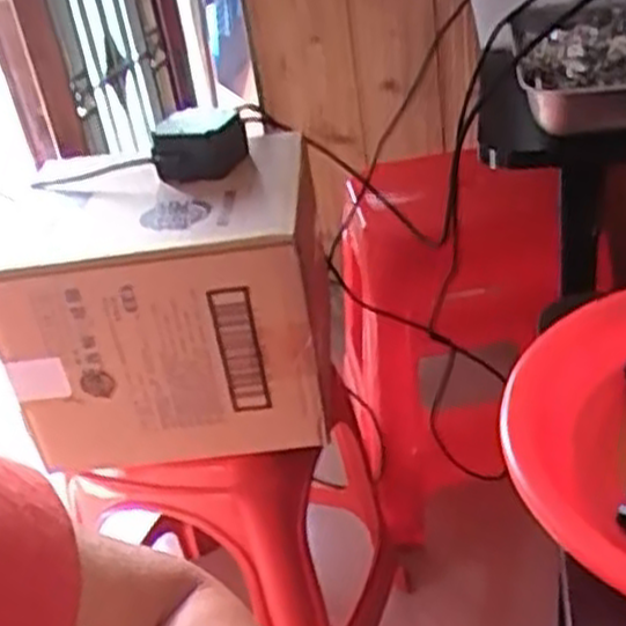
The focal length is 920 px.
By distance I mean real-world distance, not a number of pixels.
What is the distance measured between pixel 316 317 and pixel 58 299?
223 millimetres

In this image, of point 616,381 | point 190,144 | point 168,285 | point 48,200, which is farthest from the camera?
point 48,200

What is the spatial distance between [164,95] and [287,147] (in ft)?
2.492

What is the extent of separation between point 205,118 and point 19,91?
1.873 ft

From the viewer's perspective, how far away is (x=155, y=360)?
0.832 metres

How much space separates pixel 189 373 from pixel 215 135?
235 mm

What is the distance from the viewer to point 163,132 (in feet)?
3.066

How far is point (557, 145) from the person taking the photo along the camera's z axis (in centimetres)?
67.5

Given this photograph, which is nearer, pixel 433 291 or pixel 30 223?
pixel 433 291

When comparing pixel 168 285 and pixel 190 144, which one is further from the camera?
pixel 190 144

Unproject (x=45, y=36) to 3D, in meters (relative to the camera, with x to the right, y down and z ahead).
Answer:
(-0.386, -0.400, 1.373)

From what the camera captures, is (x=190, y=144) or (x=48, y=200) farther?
(x=48, y=200)

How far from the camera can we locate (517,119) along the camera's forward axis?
2.196ft

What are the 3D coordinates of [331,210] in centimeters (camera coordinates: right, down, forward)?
(2.9, -15.8, 142.7)

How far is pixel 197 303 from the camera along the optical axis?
80.1 centimetres

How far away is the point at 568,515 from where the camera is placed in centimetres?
32.8

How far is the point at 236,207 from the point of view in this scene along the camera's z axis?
84.6cm

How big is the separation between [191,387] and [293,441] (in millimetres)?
117

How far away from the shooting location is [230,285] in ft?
2.579

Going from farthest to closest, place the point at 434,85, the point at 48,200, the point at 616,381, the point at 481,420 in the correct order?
the point at 48,200, the point at 434,85, the point at 481,420, the point at 616,381

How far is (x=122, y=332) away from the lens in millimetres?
824

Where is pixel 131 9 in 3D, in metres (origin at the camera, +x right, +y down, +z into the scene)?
(-0.301, -0.502, 1.569)

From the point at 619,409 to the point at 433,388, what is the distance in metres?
0.804
